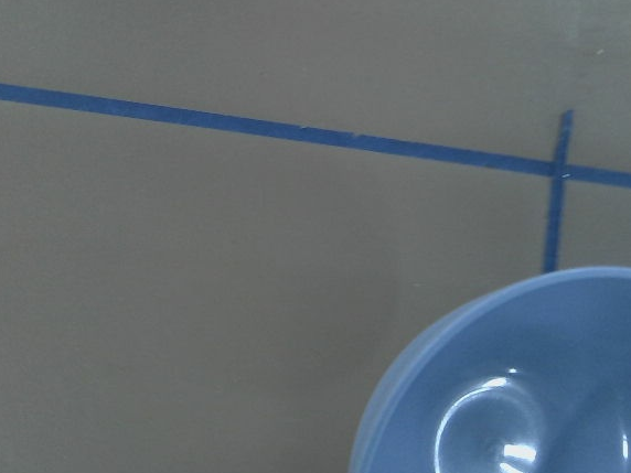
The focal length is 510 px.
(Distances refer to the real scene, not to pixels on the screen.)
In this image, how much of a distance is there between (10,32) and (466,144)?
28.6 cm

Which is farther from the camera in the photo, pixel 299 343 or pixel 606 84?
pixel 606 84

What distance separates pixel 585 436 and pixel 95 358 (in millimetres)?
254

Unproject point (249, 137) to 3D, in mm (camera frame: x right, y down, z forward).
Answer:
(-40, -61, 314)

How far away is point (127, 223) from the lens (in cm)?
30.4

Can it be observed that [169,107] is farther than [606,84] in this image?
No

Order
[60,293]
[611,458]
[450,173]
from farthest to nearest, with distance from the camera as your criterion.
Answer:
[450,173] → [60,293] → [611,458]

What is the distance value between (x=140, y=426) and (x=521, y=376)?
21.3 cm

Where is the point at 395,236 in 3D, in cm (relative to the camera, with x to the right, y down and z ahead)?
(4.9, 0.0, 31.6)

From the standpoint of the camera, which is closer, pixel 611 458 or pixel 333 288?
pixel 611 458

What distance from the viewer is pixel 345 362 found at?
0.309 m

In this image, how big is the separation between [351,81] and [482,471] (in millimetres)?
229

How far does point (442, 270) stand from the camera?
0.318m

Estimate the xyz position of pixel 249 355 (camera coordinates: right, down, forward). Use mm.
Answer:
(-39, 71, 304)

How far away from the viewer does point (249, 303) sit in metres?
0.306

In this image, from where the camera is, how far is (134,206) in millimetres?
305

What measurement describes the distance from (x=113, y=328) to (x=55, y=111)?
0.133 m

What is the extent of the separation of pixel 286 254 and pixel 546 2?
238 millimetres

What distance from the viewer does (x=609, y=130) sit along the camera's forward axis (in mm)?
335

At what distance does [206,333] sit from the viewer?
0.303m

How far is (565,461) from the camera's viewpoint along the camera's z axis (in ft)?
0.667

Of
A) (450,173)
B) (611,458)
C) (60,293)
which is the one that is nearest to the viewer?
(611,458)

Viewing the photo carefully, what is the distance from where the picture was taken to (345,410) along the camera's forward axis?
0.307 meters
